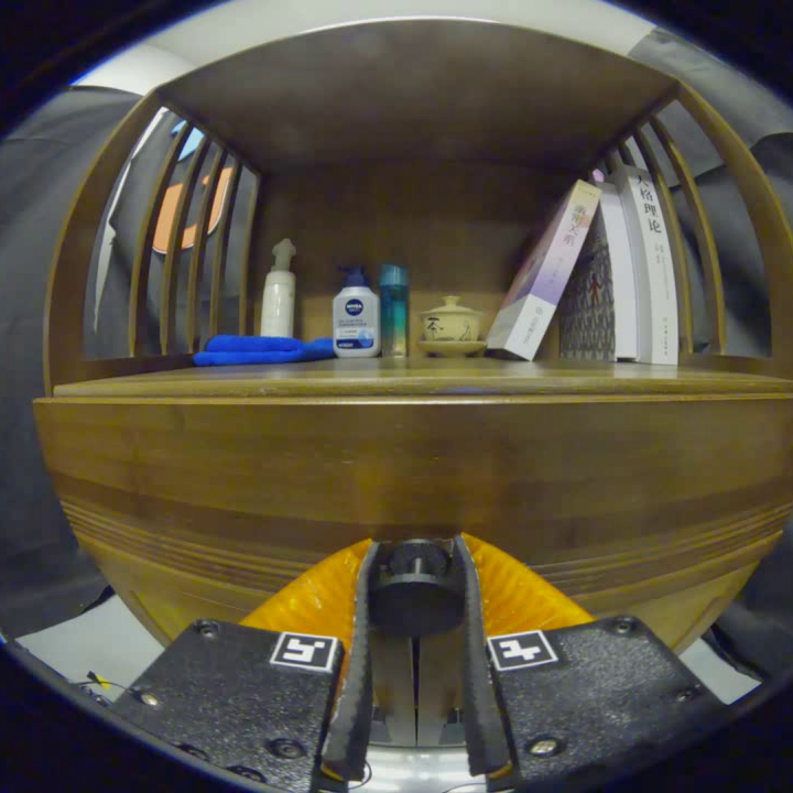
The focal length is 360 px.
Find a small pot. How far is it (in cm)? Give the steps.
Location: (448, 321)
Edges: (422, 318), (480, 318)
Apparent size = 480 - 422 = 58 px
True size ≈ 6.8 cm
Depth = focal length * true size / apparent size = 360 * 6.8 / 58 = 42.2 cm
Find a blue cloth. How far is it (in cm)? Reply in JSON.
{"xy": [223, 343], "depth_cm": 34.4}
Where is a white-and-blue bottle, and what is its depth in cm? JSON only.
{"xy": [355, 301], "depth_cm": 42.5}
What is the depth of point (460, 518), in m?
0.131
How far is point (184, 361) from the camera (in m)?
0.320
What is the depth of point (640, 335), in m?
0.312
